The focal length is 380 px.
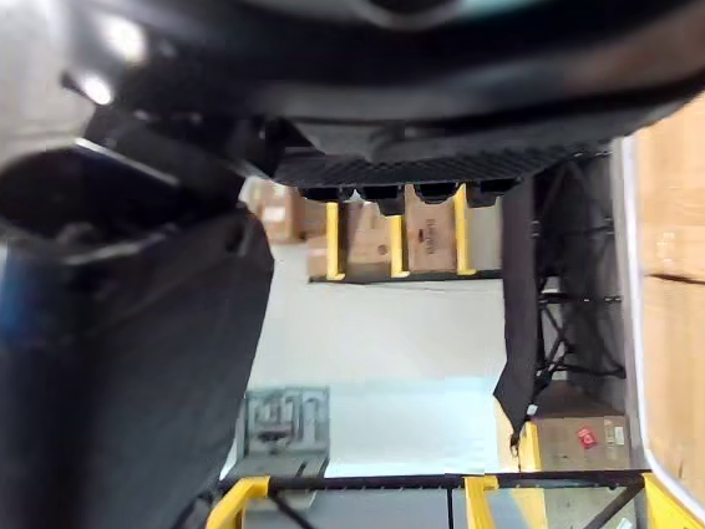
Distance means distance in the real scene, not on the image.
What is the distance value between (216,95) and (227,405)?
0.071 m

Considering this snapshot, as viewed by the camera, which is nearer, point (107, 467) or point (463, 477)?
point (107, 467)

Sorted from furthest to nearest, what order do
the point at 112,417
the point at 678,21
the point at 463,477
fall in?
the point at 463,477 > the point at 112,417 > the point at 678,21

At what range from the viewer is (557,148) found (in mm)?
62

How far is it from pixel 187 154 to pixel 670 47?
69mm

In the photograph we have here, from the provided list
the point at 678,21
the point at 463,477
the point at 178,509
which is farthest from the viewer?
the point at 463,477

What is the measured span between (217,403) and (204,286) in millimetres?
33

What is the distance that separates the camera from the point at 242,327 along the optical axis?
0.087 m

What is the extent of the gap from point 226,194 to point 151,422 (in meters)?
0.044

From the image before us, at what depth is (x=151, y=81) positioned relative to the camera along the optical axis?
0.174 ft

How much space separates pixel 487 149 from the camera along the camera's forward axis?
0.209 feet

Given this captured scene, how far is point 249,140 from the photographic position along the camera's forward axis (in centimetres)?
6.6

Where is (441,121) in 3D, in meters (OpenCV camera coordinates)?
(0.013, -0.021, 0.055)

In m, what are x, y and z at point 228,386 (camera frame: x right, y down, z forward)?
(-0.029, 0.029, 0.091)

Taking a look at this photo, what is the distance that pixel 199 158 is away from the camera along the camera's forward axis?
6.5 cm

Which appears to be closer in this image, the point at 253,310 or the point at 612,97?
the point at 612,97

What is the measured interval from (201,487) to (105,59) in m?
0.094

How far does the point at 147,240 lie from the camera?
0.185 feet

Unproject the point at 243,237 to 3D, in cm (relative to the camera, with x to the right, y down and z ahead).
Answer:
(-2.2, -0.5, 7.9)

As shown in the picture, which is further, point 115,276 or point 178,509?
point 178,509

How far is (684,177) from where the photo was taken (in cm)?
40.7

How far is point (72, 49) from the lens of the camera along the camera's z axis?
50mm

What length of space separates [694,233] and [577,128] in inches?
18.76
